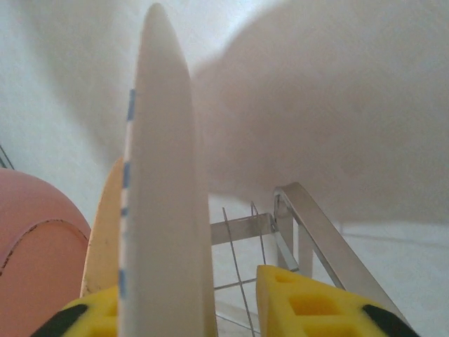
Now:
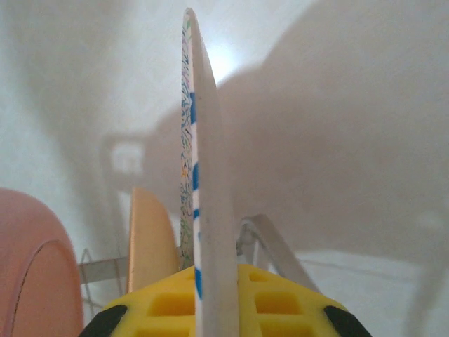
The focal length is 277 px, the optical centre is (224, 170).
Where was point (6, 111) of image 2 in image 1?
[43, 106]
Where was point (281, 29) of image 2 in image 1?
out of view
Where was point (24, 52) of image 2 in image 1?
[44, 42]
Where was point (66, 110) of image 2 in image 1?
[89, 96]
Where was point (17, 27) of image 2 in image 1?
[33, 17]
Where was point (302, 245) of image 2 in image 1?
[349, 216]
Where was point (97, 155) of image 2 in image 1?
[124, 138]
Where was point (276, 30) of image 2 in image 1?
out of view
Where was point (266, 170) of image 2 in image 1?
[298, 132]
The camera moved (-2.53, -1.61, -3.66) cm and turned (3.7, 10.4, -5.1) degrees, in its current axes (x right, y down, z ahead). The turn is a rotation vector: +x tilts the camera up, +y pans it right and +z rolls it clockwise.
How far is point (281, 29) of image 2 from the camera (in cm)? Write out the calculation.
Match in image 1: out of view, so can't triangulate
Depth: about 25.8 cm
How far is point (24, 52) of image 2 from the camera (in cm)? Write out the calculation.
Match in image 1: (44, 42)
Lens distortion: small
Corrected for the turn = (44, 42) rotated by (-3.7, -10.4, 5.1) degrees = (-17, 27)
Shift in x = -17 - 24 = -41 px
Pixels from centre = -17 - 224 = -241 px
Depth = (focal length * move right - pixels from centre * move ahead) / shift = (277 * (-2.53) - (-241) * (-3.66)) / (-41) = (-700.81 - 882.06) / (-41) = -1582.87 / (-41) = 38.6 cm
